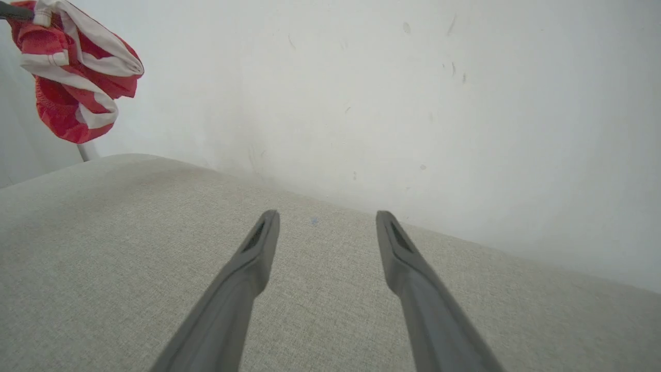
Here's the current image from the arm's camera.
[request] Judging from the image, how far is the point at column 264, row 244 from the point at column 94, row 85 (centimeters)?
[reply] Approximately 42.9 centimetres.
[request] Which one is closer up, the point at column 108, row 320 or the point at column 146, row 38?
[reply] The point at column 108, row 320.
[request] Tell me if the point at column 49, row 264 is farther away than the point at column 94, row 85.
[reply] No.
